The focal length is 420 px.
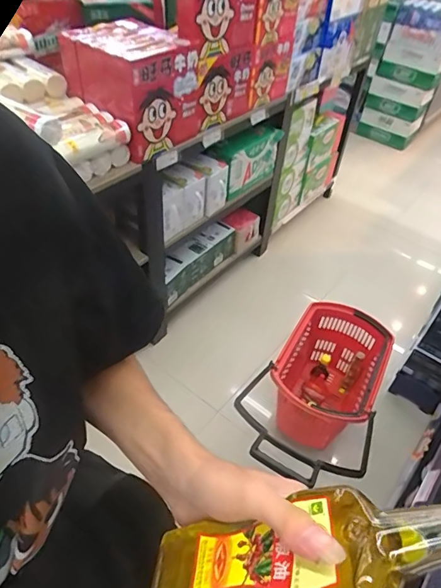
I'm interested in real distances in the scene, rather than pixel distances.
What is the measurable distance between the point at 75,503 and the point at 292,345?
1.21 m

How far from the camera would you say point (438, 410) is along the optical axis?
60.28 inches

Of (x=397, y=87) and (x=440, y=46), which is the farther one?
(x=397, y=87)

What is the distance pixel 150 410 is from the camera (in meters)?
0.37

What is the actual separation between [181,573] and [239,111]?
1.32m

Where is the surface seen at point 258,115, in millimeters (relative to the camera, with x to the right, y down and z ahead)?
(129, -604, 1434)

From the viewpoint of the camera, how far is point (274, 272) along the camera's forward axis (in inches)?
81.04

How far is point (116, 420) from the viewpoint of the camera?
37.8 centimetres

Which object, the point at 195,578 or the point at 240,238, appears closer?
the point at 195,578

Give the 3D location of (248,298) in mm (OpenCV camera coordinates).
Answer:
(135, 23, 2037)

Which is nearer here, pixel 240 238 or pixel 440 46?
pixel 240 238

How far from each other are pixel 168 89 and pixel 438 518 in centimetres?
110.8

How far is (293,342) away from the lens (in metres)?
1.55

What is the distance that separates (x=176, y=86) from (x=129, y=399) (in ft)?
3.16

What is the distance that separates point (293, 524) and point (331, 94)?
1868 millimetres

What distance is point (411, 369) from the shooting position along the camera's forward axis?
5.071 feet

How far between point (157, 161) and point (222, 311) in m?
0.97

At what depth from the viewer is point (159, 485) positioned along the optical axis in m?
0.34

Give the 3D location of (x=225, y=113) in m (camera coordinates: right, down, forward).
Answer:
(0.017, -0.562, 1.316)

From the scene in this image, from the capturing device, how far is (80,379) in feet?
1.10

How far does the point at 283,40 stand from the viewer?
1337 mm

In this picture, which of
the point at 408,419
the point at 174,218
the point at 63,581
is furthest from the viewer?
the point at 408,419

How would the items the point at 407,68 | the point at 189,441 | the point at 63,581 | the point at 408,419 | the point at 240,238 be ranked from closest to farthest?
the point at 189,441, the point at 63,581, the point at 408,419, the point at 240,238, the point at 407,68
